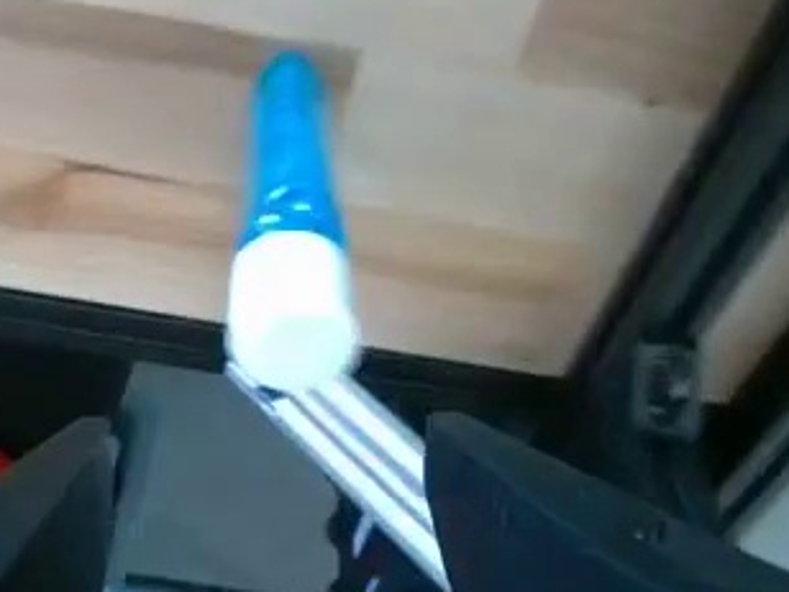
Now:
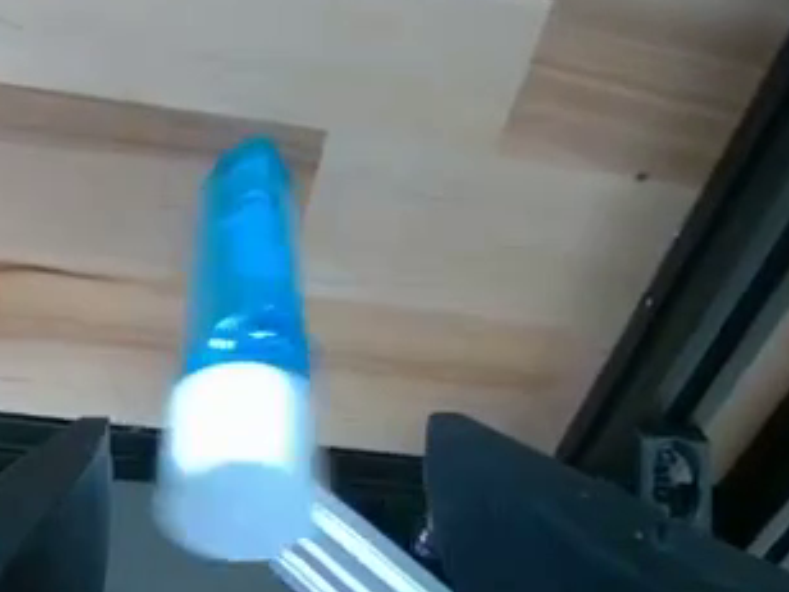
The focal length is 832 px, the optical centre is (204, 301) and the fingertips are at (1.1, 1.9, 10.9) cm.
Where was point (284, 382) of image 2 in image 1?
[328, 248]
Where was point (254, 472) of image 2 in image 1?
[305, 321]
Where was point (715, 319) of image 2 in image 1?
[717, 235]
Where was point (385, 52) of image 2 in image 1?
out of view
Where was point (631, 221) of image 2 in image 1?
[640, 144]
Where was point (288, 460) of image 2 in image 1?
[335, 312]
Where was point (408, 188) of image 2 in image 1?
[437, 107]
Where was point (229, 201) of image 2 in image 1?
[270, 106]
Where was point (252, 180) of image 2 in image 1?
[286, 86]
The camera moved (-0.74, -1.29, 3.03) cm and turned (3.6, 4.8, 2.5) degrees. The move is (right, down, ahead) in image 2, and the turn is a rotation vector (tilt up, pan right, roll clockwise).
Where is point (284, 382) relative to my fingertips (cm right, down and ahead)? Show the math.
Same point in image 1: (328, 248)
Lens distortion: small
Corrected for the turn = (328, 248) rotated by (-3.6, -4.8, -2.5) degrees = (256, 297)
Parallax in y = 297 − 382 = -85 px
Pixels from centre = 297 − 301 = -4 px
Depth = (focal length × move down − pixels from centre × move ahead) / parallax = (832 × (-1.29) − (-4) × 3.03) / (-85) = (-1073.28 − (-12.12)) / (-85) = -1061.16 / (-85) = 12.5 cm
Right of the camera = (x − centre x) × depth / focal length = (284 − 204) × 12.5 / 832 = 1.2 cm
Down from the camera = (y − centre y) × depth / focal length = (382 − 301) × 12.5 / 832 = 1.2 cm
From the fingertips = (right, down, depth) − fingertips = (1.2, 1.2, 12.5) − (1.1, 1.9, 10.9) = (0.1, -0.7, 1.6) cm
Is that point where the fingertips would close? no
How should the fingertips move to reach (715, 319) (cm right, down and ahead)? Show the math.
Same point in image 1: (717, 235)
Lens distortion: small
Corrected for the turn = (717, 235) rotated by (-3.6, -4.8, -2.5) degrees = (622, 270)
Parallax in x = 622 − 715 = -93 px
Pixels from centre = 622 − 204 = 418 px
Depth = (focal length × move right − pixels from centre × move ahead) / parallax = (832 × (-0.74) − 418 × 3.03) / (-93) = (-615.68 − 1266.54) / (-93) = -1882.22 / (-93) = 20.2 cm
Right of the camera = (x − centre x) × depth / focal length = (715 − 204) × 20.2 / 832 = 12.4 cm
Down from the camera = (y − centre y) × depth / focal length = (319 − 301) × 20.2 / 832 = 0.4 cm
From the fingertips = (right, down, depth) − fingertips = (12.4, 0.4, 20.2) − (1.1, 1.9, 10.9) = (11.3, -1.5, 9.3) cm
Is that point where the fingertips would close? no
